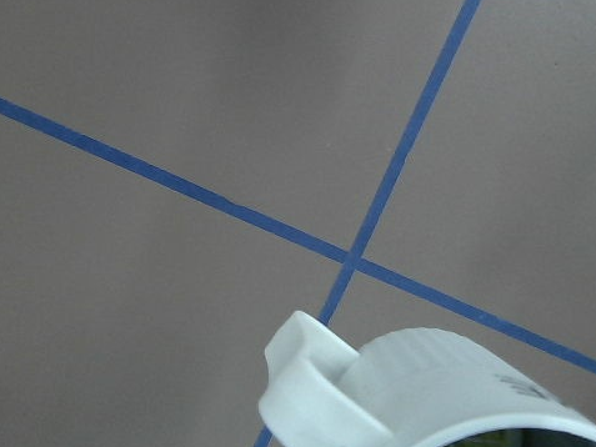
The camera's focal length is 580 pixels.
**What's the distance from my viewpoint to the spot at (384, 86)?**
The spot at (384, 86) sits about 40.2 cm away.

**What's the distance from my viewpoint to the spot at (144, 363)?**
The spot at (144, 363) sits about 42.3 cm away.

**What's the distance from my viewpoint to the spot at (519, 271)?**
The spot at (519, 271) sits about 43.4 cm away.

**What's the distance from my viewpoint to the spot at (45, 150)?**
The spot at (45, 150) sits about 39.1 cm away.

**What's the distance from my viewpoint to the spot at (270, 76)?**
The spot at (270, 76) sits about 39.4 cm away.

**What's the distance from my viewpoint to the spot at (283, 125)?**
The spot at (283, 125) sits about 40.1 cm away.

